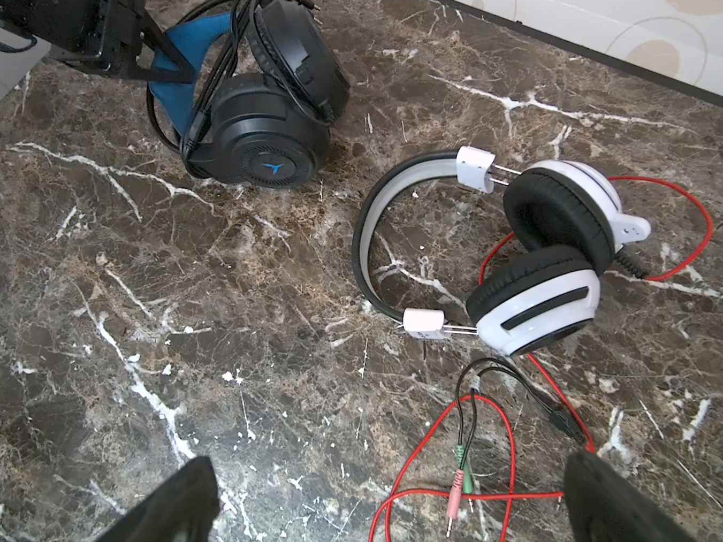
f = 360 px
1. To pan the camera from the white headset seen at 535,261 toward the black headset seen at 269,116, which way should it not turn, left or right?
Right
2. For a viewer looking at a mirror reflection of this photo, which item sits on the left-hand side, the white headset seen at 535,261 or the black headset seen at 269,116?
The white headset
